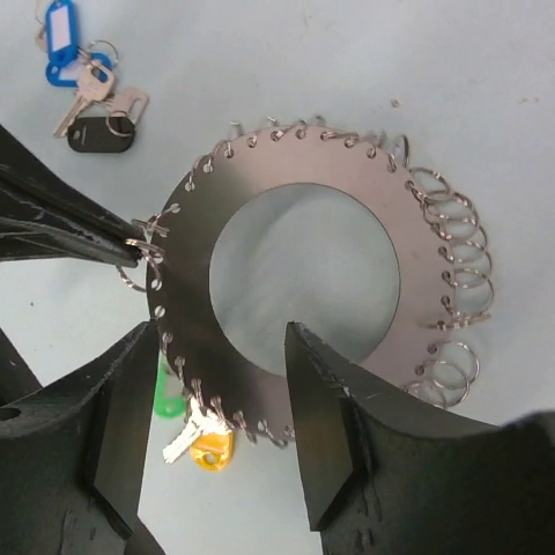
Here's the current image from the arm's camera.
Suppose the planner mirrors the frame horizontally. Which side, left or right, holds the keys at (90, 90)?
right
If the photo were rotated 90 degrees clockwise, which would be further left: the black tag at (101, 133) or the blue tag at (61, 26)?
the black tag
